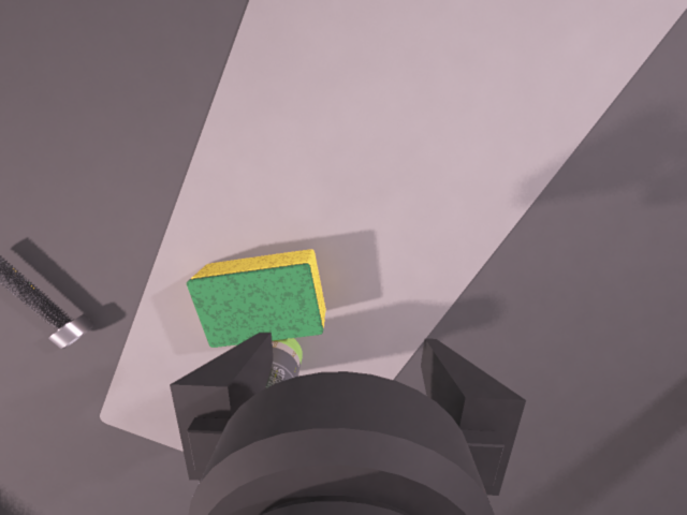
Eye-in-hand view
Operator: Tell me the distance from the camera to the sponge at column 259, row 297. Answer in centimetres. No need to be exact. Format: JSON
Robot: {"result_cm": 24}
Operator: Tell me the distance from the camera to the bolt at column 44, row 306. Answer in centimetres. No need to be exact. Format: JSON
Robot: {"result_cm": 27}
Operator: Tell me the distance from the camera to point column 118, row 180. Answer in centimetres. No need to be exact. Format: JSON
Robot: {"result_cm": 25}
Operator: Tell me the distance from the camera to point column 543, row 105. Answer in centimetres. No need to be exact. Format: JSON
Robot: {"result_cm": 22}
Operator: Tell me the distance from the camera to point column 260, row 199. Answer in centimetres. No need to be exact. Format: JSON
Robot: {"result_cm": 25}
